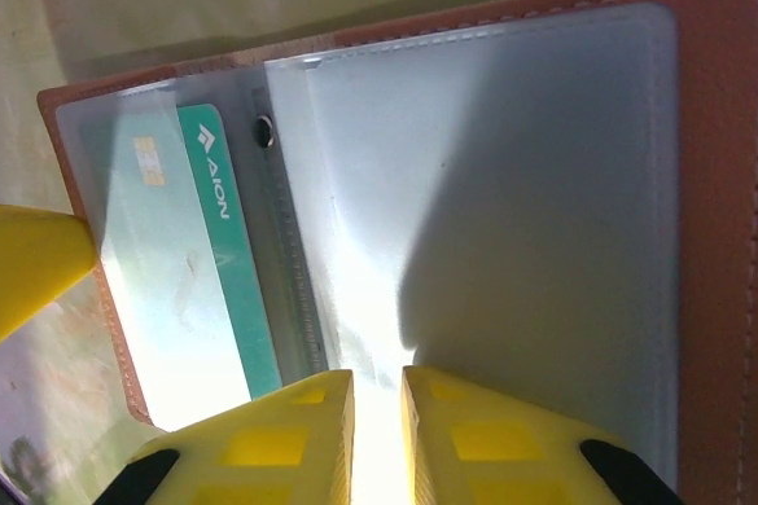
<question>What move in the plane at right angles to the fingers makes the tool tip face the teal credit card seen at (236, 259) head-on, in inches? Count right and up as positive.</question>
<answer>(-1.2, 0.5)</answer>
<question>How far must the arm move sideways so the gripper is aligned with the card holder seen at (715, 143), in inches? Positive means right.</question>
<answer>1.5</answer>
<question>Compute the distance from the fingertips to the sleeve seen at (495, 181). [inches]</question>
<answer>1.8</answer>
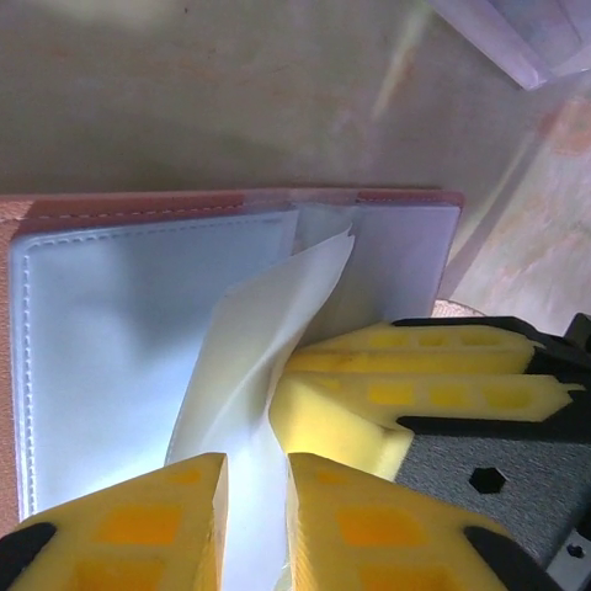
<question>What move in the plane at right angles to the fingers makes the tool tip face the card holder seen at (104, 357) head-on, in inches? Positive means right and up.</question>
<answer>(-1.1, 0.7)</answer>
